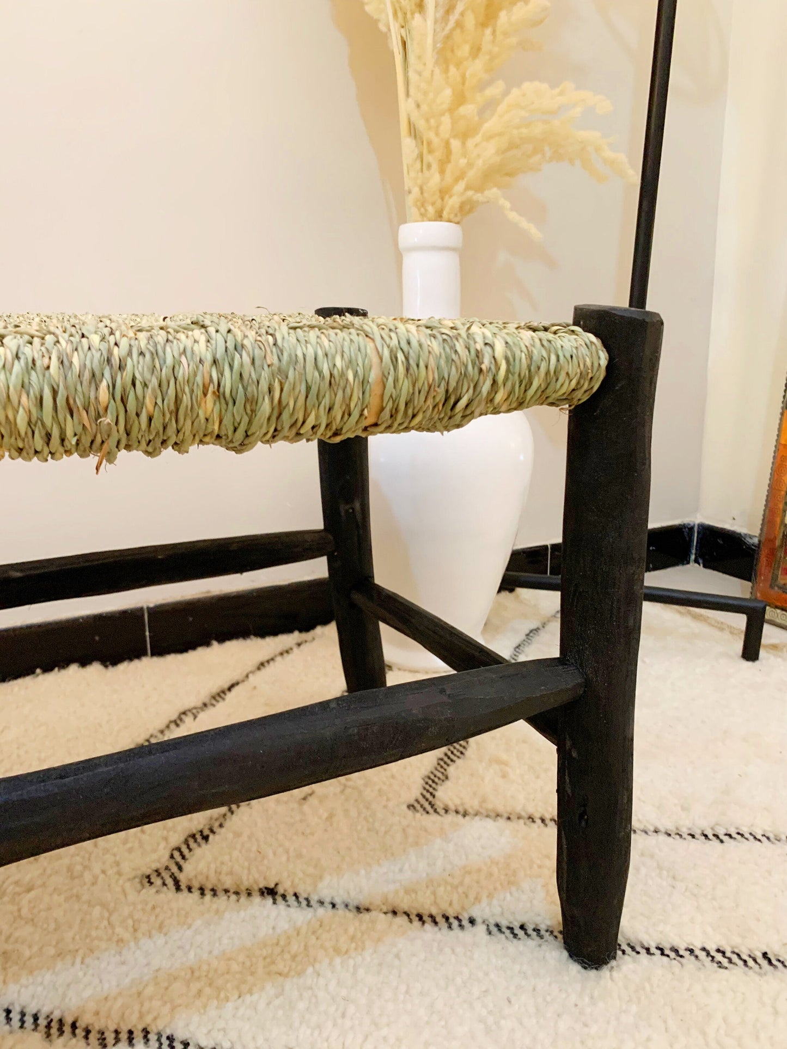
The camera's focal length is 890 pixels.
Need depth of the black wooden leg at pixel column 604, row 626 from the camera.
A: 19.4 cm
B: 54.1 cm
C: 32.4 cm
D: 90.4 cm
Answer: B
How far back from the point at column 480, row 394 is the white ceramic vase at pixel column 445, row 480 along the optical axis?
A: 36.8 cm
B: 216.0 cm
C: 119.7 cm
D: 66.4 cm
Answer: A
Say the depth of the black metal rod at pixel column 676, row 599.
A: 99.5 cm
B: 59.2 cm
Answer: A
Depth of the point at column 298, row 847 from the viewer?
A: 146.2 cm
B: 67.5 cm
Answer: B
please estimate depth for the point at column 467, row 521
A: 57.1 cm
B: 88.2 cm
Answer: B
